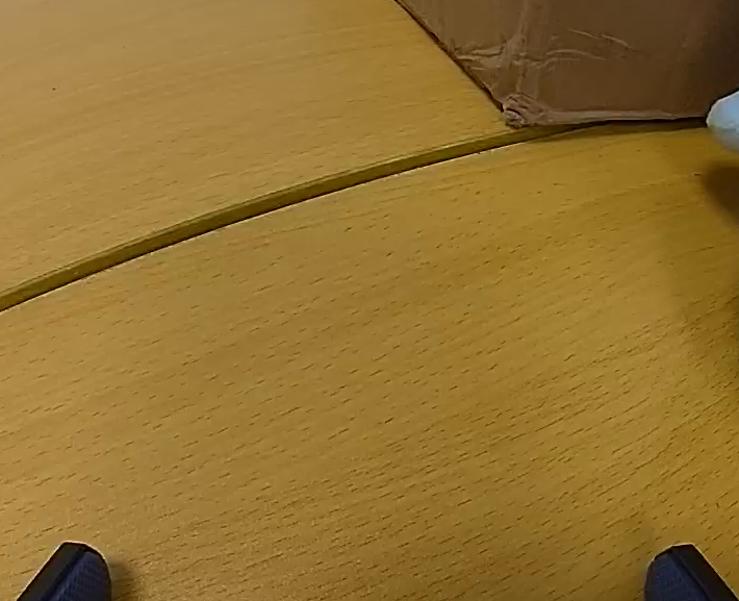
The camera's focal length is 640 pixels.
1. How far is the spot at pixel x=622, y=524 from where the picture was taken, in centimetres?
Roughly 12.0 centimetres from the viewpoint.
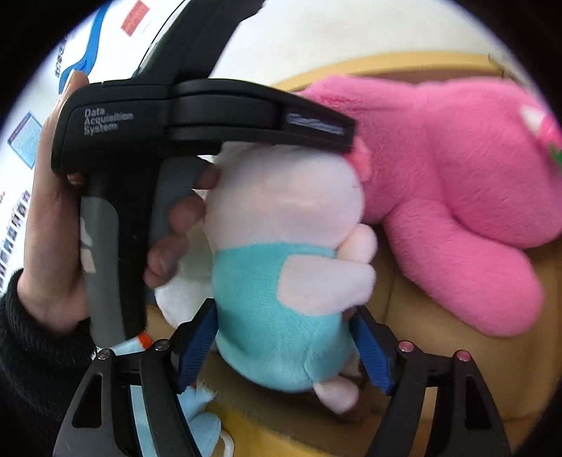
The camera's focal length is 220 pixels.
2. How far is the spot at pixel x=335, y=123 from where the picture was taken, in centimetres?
Roughly 8.0 centimetres from the viewpoint.
